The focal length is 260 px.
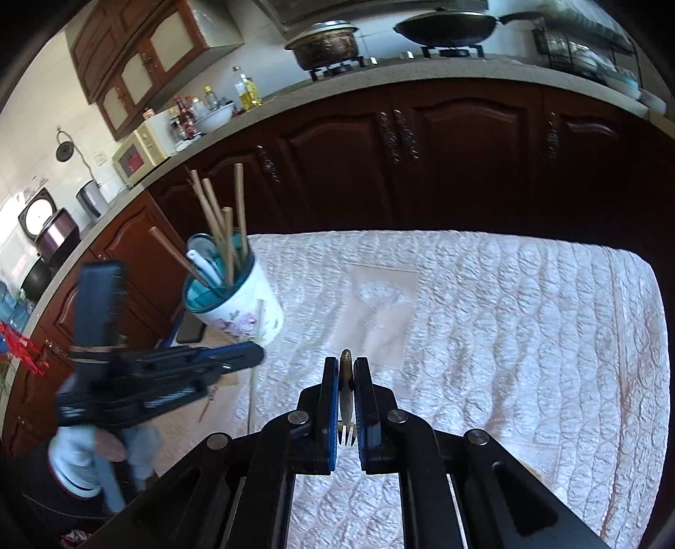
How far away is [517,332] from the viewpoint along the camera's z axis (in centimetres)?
24.7

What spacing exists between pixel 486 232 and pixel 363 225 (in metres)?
0.398

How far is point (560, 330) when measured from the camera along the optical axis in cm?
22.0

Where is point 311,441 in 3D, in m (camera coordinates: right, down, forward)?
(-0.009, 0.044, 0.072)

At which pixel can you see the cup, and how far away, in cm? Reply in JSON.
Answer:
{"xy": [245, 308], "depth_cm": 29.9}

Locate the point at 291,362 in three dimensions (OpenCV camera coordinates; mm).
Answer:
(-62, 81, 326)

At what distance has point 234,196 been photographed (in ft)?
2.868

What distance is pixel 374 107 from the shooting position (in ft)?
1.678

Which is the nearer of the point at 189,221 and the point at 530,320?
the point at 530,320

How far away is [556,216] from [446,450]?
0.816m

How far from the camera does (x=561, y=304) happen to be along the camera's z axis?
0.227m

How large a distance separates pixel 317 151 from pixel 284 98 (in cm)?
18.9

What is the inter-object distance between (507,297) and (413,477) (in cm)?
28.4

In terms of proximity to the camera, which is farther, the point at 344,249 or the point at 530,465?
the point at 344,249

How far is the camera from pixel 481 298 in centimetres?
28.1

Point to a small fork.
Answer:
(347, 393)

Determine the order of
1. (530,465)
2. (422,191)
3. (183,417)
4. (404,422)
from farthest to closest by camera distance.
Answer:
(422,191), (183,417), (530,465), (404,422)

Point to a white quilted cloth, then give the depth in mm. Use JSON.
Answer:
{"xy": [506, 317], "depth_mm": 261}

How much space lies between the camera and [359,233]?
370 millimetres

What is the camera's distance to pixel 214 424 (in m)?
0.292
